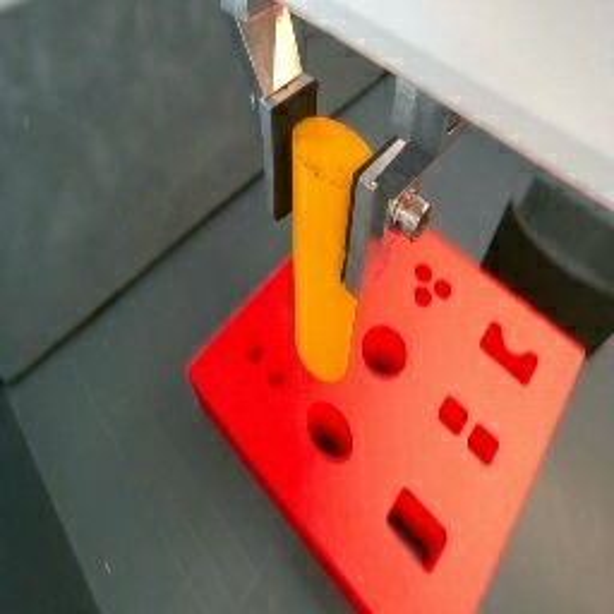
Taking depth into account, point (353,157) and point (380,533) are 19 cm apart.
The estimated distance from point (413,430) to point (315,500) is 8 cm.
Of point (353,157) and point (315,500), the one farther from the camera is point (315,500).
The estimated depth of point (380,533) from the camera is 24 cm.
